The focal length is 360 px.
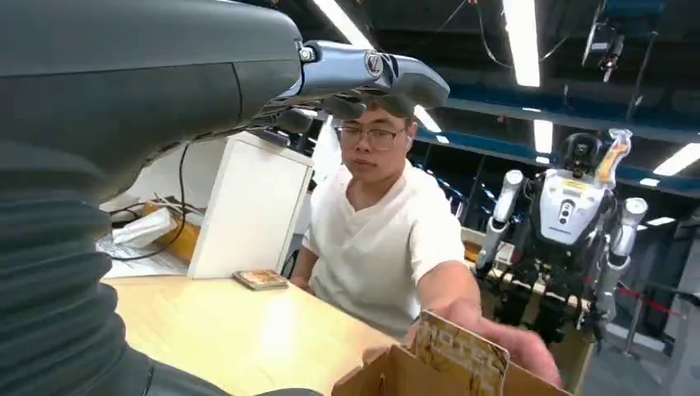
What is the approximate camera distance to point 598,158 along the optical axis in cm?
171.3

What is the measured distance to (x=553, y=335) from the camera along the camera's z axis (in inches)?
67.39

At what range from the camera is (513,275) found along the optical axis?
188.8cm

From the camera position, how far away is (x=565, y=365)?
1899 mm

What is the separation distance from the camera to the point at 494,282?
1.965m

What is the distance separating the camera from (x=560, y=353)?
190.8cm
